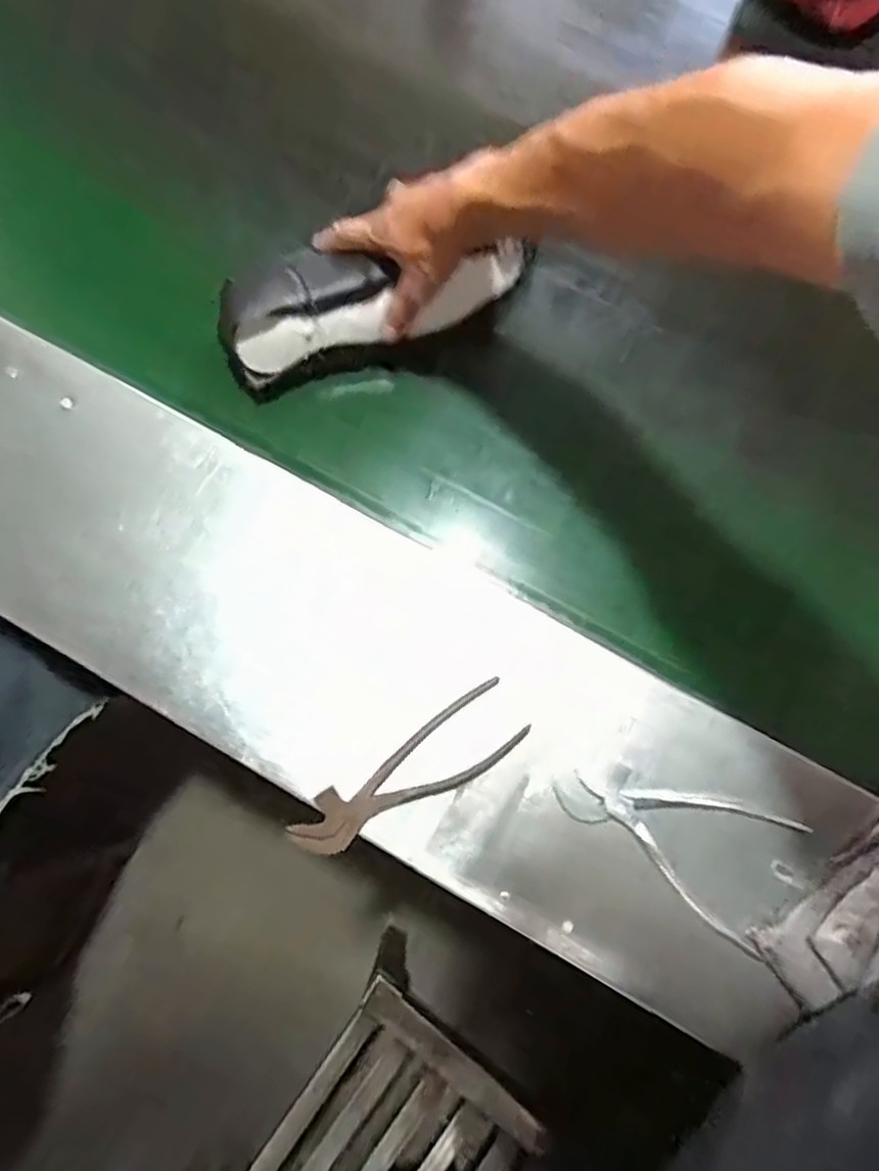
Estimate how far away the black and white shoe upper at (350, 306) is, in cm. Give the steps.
Edges: (224, 352), (531, 244)
Real size across the line of sight ≈ 28.5 cm
Size in the image = √((531 − 224)² + (352 − 244)²) = 325 px
Focal length ≈ 720 px
Depth = focal length × real size ÷ size in the image = 720 × 28.5 ÷ 325 = 63.1 cm
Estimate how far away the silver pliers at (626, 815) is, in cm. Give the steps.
Edges: (553, 780), (761, 958)
Real size across the line of sight ≈ 20.5 cm
Size in the image = √((761 − 553)² + (958 − 780)²) = 274 px
Depth = focal length × real size ÷ size in the image = 720 × 20.5 ÷ 274 = 53.9 cm
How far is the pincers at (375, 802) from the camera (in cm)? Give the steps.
Edges: (286, 829), (497, 684)
Real size across the line of sight ≈ 19.5 cm
Size in the image = √((497 − 286)² + (829 − 684)²) = 256 px
Depth = focal length × real size ÷ size in the image = 720 × 19.5 ÷ 256 = 54.8 cm
